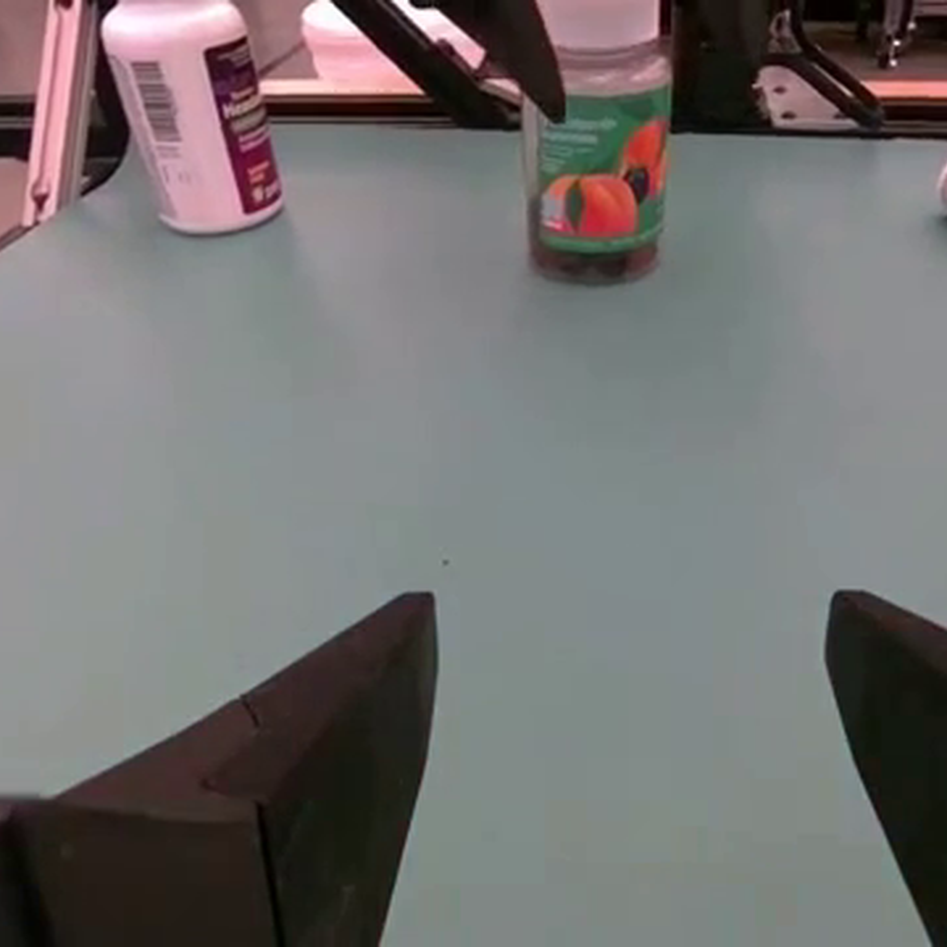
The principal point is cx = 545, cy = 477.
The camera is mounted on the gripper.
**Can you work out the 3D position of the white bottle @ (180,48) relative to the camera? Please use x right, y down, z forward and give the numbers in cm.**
(-16.5, -19.5, 38.3)

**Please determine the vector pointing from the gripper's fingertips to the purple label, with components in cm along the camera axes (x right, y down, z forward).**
(-15.8, -19.4, 30.4)

